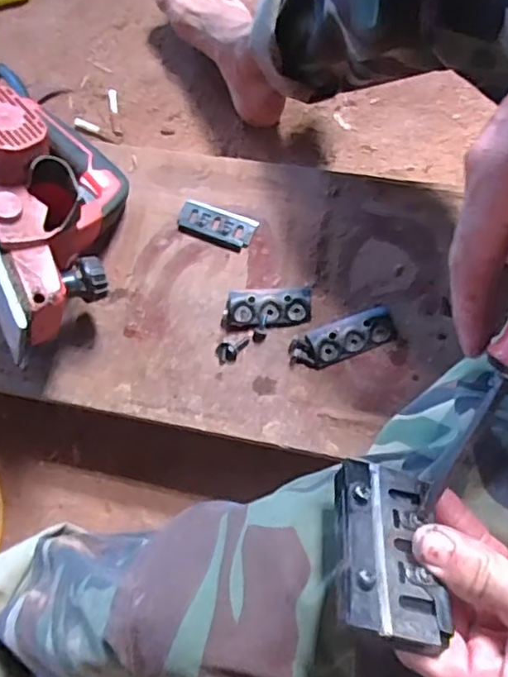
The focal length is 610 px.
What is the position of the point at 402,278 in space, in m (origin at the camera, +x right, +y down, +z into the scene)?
(0.144, -0.058, 0.583)

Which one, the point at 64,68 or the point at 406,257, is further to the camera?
the point at 64,68

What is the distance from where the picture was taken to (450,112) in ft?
2.26

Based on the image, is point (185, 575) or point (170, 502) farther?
point (170, 502)

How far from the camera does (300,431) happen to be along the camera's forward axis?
562 mm

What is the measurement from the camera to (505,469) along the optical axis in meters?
0.34

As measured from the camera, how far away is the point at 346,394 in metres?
0.57

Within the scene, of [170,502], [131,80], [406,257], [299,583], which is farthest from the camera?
[131,80]

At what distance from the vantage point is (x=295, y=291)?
586 millimetres

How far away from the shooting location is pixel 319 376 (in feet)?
1.88

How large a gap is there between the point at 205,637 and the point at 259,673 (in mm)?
29

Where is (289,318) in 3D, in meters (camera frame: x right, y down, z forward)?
(0.034, -0.019, 0.582)

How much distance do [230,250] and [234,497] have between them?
0.25m

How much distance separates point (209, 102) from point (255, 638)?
612 millimetres

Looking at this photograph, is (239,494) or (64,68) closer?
(239,494)

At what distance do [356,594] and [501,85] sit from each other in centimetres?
41.3

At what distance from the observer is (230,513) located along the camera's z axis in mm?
338

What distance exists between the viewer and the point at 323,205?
1.981 ft

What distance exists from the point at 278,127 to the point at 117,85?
21.3 cm

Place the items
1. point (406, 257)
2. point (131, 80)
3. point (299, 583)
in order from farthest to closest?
1. point (131, 80)
2. point (406, 257)
3. point (299, 583)

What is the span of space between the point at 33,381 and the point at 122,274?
137 millimetres

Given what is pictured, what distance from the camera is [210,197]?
621 mm

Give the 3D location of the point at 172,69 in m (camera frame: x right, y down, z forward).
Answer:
(-0.102, -0.337, 0.749)
